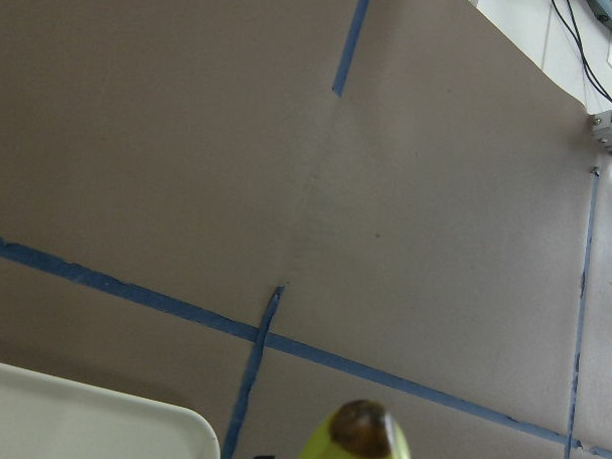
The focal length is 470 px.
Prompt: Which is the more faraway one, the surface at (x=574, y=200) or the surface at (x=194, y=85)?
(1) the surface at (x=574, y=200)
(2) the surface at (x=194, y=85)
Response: 1

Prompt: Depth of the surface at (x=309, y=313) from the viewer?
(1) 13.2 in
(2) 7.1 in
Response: 1

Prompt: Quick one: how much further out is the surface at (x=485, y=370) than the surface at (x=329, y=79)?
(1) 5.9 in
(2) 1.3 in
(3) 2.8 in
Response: 3

